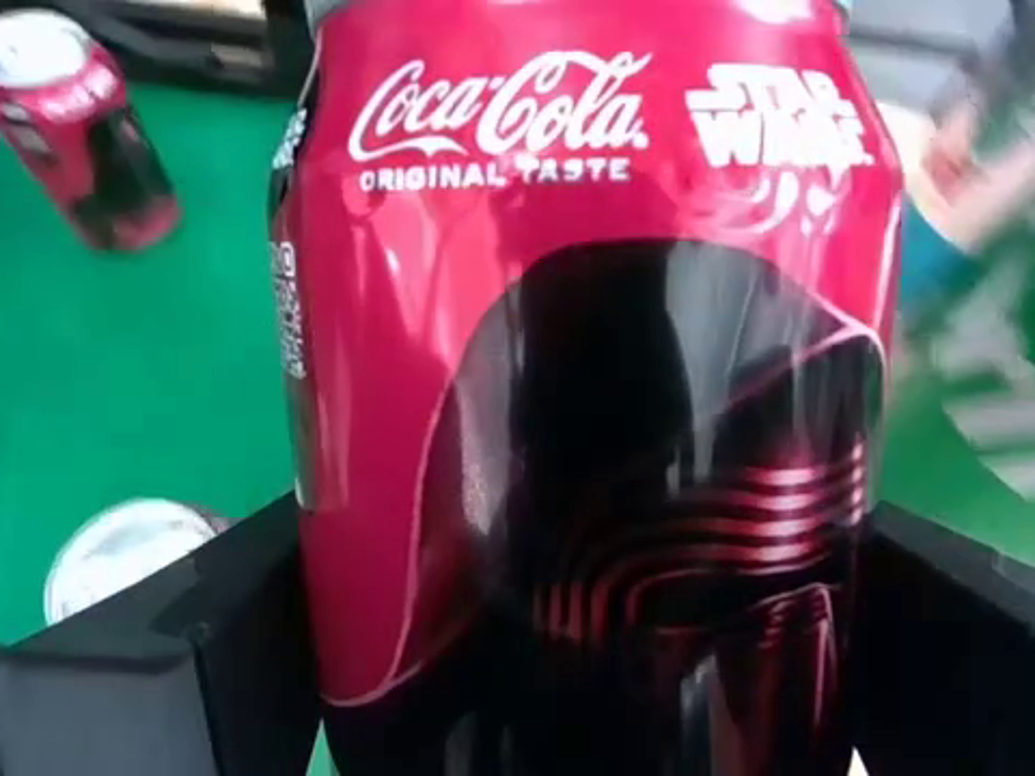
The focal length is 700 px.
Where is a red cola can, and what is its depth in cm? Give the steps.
Location: (50, 78)
Edges: (20, 155), (128, 101)
Apparent span = √((128 − 20)² + (155 − 101)²) = 121 px
Real span ≈ 6.0 cm
Distance from the camera = focal length × real span ÷ apparent span = 700 × 6.0 ÷ 121 = 34.7 cm
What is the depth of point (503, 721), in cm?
6.4
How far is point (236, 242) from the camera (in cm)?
45.9
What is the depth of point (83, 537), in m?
0.23
